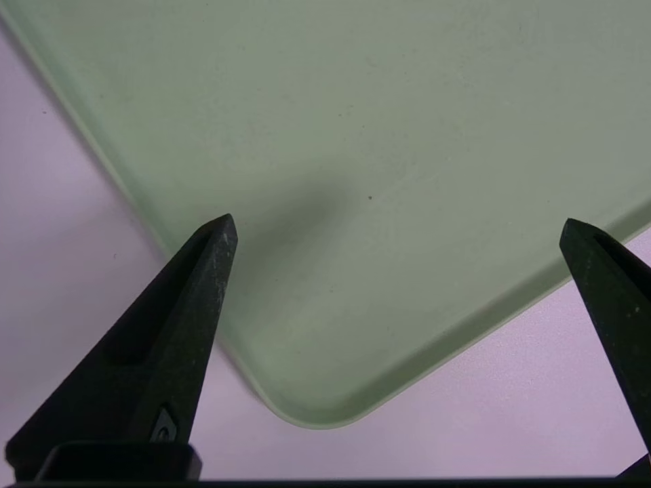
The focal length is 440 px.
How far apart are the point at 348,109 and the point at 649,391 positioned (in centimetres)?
15.8

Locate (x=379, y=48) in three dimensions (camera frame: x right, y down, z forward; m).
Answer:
(0.025, -0.089, 0.198)

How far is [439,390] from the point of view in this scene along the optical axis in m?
0.225

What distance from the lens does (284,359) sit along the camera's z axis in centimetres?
20.9

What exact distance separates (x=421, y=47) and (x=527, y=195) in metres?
0.090

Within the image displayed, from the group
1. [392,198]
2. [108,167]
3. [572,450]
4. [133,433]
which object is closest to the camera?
[133,433]

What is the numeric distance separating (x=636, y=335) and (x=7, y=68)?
0.228 meters

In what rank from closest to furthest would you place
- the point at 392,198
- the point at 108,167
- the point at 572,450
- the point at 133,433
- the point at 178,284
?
the point at 133,433, the point at 178,284, the point at 108,167, the point at 392,198, the point at 572,450

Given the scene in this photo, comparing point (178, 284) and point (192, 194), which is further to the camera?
point (192, 194)

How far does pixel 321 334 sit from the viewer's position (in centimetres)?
21.0

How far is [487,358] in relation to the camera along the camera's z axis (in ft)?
0.743

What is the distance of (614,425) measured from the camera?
0.803ft

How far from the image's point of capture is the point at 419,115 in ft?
0.669

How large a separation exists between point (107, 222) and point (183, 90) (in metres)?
0.064

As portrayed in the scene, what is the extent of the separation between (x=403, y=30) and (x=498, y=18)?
1.94 inches

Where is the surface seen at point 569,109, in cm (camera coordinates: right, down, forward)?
(12.6, -6.9, 21.4)

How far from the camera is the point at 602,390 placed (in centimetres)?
24.0

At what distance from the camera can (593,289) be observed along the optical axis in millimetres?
102

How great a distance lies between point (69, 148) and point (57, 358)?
89mm

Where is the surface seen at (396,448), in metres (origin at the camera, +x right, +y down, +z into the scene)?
(0.037, 0.107, 0.225)

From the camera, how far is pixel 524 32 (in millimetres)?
206

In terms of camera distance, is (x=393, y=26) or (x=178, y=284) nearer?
(x=178, y=284)

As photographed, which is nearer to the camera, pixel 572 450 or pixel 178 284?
pixel 178 284
